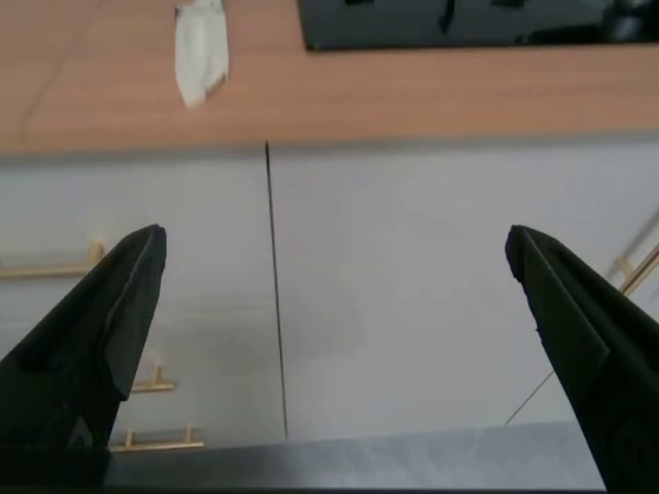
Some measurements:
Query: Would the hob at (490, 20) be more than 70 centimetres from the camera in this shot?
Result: No
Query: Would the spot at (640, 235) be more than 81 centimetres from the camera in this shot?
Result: No
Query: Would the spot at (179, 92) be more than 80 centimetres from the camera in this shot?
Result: No
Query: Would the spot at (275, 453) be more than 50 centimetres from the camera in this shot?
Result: Yes
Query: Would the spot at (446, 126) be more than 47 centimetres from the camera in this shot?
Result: No
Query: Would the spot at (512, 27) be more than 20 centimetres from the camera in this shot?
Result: Yes
